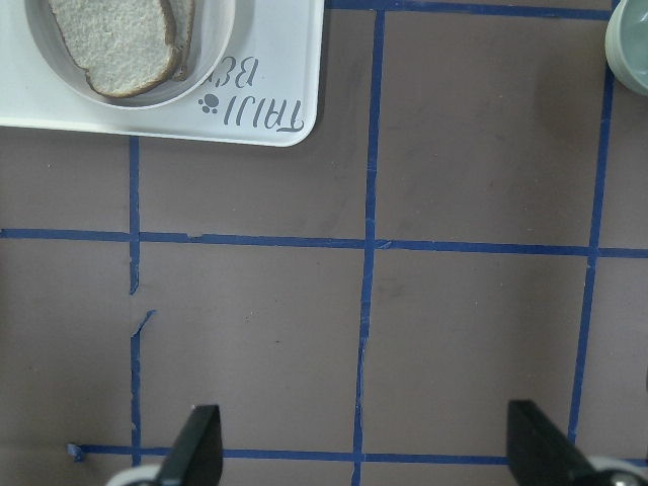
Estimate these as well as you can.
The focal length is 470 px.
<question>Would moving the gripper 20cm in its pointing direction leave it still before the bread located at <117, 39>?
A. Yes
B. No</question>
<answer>A</answer>
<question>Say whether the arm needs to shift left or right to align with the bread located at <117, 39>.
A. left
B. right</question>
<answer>A</answer>
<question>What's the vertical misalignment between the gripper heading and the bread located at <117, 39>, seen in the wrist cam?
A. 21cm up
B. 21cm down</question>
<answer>A</answer>
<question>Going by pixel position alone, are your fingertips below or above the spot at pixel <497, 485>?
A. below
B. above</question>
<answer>B</answer>
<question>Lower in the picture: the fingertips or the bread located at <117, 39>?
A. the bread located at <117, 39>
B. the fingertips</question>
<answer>B</answer>
